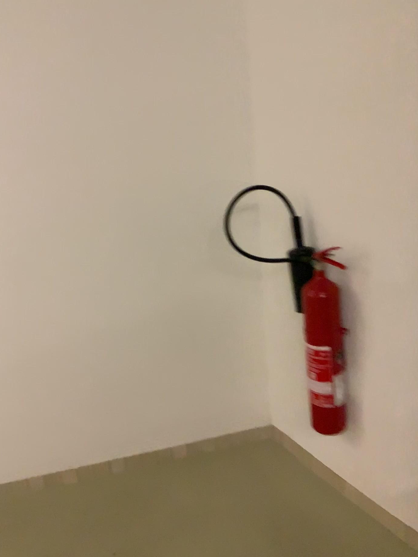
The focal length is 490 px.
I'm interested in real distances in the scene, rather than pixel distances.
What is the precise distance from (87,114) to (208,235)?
28.1 inches

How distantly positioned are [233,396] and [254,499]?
490 millimetres

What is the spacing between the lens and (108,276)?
2110 millimetres

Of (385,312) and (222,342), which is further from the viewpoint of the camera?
(222,342)

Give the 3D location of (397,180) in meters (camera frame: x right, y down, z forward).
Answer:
(0.58, -0.30, 1.50)

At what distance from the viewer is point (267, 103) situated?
2000 millimetres

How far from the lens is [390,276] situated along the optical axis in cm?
160

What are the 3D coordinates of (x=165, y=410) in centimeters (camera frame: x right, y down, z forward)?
(-21, 63, 233)

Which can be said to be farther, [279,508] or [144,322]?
[144,322]

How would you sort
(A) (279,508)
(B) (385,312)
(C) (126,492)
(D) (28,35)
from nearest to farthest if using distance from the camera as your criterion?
(B) (385,312) < (D) (28,35) < (A) (279,508) < (C) (126,492)

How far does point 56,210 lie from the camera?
2.00 meters

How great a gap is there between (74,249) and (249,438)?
1.29 metres

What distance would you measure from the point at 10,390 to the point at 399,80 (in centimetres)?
191

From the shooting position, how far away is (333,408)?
182 cm

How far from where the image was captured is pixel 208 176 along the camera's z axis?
2.12 meters

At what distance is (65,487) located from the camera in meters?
2.21

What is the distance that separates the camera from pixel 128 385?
2253 mm

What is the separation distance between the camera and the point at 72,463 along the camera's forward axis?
2242mm

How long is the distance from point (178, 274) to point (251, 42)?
3.34ft

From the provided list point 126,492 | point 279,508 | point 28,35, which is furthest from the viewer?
point 126,492

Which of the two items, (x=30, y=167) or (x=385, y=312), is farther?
(x=30, y=167)

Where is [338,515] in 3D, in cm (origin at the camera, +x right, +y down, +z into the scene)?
(51, 93, 193)

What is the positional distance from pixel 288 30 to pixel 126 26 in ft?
2.09
